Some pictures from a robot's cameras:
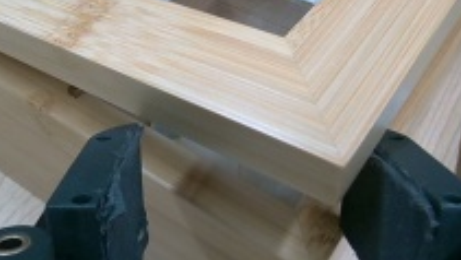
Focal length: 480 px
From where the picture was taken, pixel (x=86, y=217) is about 7 centimetres away.
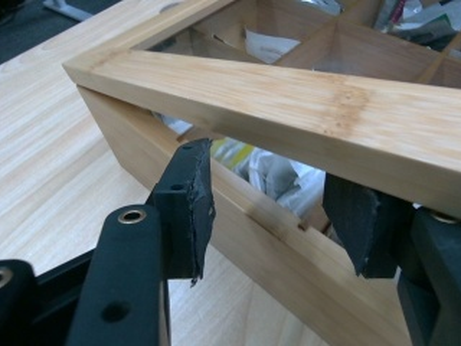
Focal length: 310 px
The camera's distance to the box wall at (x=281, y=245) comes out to 12 centimetres.
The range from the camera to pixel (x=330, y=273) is 11 centimetres.
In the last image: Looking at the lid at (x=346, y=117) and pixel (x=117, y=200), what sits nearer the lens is the lid at (x=346, y=117).
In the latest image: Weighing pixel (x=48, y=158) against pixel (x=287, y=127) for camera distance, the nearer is pixel (x=287, y=127).
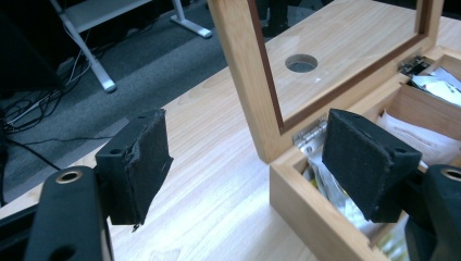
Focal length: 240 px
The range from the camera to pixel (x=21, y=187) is 111 centimetres.
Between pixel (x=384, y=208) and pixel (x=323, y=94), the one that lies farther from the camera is pixel (x=323, y=94).
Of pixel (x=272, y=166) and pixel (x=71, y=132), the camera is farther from pixel (x=71, y=132).
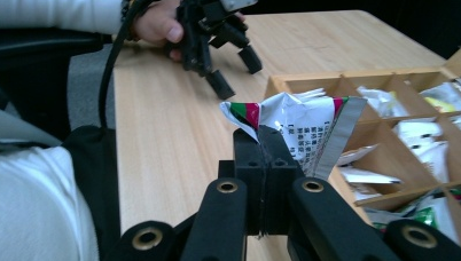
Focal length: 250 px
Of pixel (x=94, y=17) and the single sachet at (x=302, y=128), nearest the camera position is the single sachet at (x=302, y=128).
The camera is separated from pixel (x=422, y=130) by 23 centimetres.
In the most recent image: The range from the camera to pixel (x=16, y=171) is 25 centimetres.
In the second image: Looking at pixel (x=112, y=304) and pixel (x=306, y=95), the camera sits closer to pixel (x=112, y=304).
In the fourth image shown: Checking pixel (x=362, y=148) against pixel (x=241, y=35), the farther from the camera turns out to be pixel (x=241, y=35).
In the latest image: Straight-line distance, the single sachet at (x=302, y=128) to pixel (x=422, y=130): 19 centimetres.
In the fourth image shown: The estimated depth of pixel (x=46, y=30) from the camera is 35 centimetres.
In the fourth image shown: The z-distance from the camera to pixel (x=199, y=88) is 35 centimetres.
